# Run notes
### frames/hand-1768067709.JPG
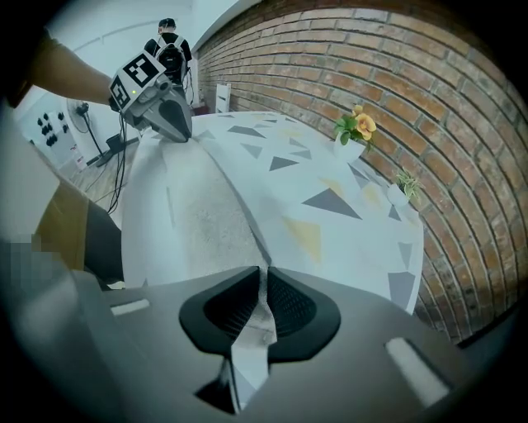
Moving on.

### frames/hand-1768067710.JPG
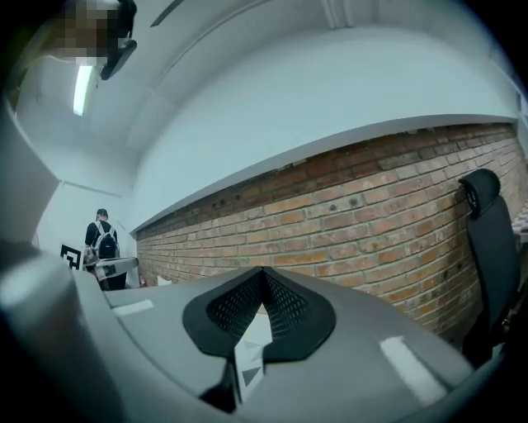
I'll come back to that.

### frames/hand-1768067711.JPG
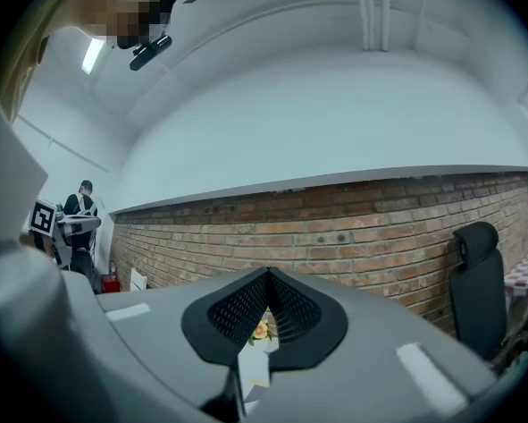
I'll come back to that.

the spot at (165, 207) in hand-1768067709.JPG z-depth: 143 mm.
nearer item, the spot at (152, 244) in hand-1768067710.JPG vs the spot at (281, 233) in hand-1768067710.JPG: The spot at (281, 233) in hand-1768067710.JPG.
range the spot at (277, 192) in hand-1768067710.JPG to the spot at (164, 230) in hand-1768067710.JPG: 1217 mm.
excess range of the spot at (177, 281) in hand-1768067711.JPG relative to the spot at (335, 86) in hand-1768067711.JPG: 230 mm.
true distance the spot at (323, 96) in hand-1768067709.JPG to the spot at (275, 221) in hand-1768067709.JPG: 516 mm.
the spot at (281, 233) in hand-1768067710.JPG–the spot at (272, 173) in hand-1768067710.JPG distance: 293 mm.
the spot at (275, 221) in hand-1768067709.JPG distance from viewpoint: 157 mm.
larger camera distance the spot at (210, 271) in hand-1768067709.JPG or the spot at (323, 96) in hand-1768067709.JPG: The spot at (323, 96) in hand-1768067709.JPG.
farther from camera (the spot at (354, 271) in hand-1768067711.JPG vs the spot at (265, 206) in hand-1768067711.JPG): The spot at (265, 206) in hand-1768067711.JPG.
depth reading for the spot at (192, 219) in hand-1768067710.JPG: 834 mm.
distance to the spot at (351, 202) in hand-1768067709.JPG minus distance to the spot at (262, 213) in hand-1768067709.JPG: 44 mm.
